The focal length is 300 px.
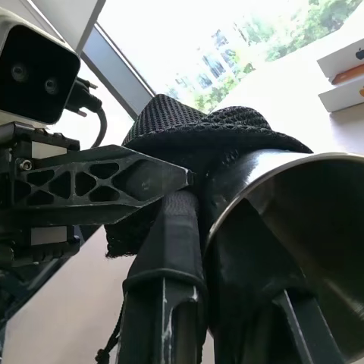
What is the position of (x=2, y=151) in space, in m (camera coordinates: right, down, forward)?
(-0.078, -0.013, 0.127)

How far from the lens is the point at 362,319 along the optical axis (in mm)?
87

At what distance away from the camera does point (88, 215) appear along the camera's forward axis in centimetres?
10.5

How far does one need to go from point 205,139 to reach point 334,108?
34.2cm

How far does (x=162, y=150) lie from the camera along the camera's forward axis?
0.347 ft

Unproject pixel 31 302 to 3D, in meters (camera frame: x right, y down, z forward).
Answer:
(-0.307, 0.246, 0.598)

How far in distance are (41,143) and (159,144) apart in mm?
59

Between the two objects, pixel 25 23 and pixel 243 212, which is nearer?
pixel 243 212

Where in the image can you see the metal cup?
[310, 242]

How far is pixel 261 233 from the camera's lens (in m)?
0.062

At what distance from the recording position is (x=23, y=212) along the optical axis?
0.117 metres

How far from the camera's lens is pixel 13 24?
4.86 inches

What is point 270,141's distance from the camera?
9.5cm

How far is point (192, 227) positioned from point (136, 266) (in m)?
0.014

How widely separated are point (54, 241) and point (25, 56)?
84 millimetres

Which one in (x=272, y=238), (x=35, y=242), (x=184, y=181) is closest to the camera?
(x=272, y=238)

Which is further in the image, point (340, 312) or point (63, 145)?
point (63, 145)

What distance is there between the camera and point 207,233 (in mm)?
66
